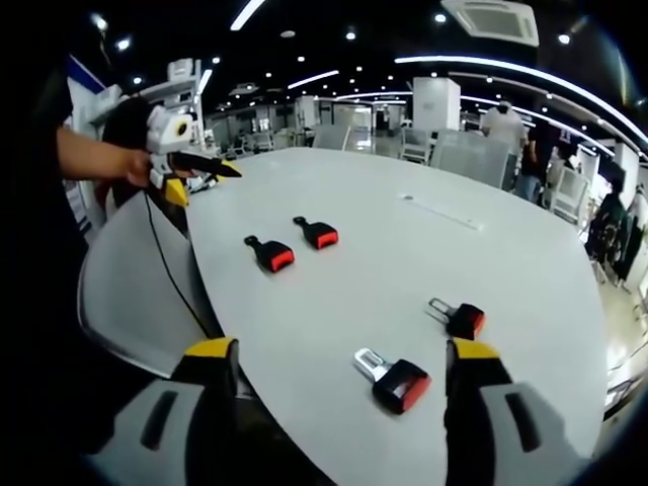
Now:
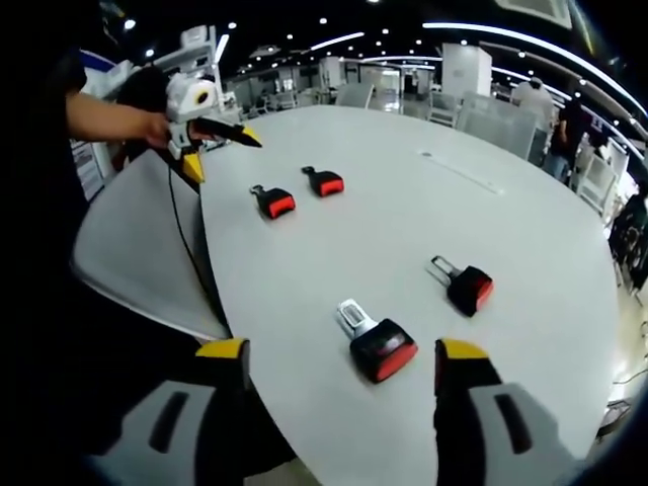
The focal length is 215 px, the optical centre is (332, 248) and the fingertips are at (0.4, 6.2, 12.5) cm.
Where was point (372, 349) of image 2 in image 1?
[393, 388]
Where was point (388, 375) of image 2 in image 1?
[409, 406]
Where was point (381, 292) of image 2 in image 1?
[386, 335]
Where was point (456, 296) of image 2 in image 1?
[454, 330]
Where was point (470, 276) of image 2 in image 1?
[465, 313]
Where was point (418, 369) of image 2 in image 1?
[433, 396]
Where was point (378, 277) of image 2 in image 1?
[383, 324]
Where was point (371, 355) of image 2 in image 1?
[394, 392]
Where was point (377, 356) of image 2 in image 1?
[398, 393]
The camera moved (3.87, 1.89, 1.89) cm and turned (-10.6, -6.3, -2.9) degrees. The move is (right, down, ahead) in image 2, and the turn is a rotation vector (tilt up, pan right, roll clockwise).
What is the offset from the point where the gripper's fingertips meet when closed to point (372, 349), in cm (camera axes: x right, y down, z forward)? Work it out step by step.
Match in image 1: (393, 388)
Lens distortion: too large to triangulate
Depth ≈ 15.9 cm
Right of the camera ≈ 3.2 cm
Down from the camera ≈ 8.2 cm
From the fingertips = (right, down, depth) - fingertips = (3.2, 8.2, 15.9) - (0.4, 6.2, 12.5) = (2.8, 2.0, 3.4) cm
Would the fingertips close on that exact spot? no
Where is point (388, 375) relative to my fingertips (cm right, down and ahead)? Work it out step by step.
Match in image 1: (409, 406)
Lens distortion: too large to triangulate
Depth ≈ 15.1 cm
Right of the camera ≈ 4.6 cm
Down from the camera ≈ 10.5 cm
From the fingertips = (right, down, depth) - fingertips = (4.6, 10.5, 15.1) - (0.4, 6.2, 12.5) = (4.2, 4.3, 2.6) cm
Would the fingertips close on that exact spot? no
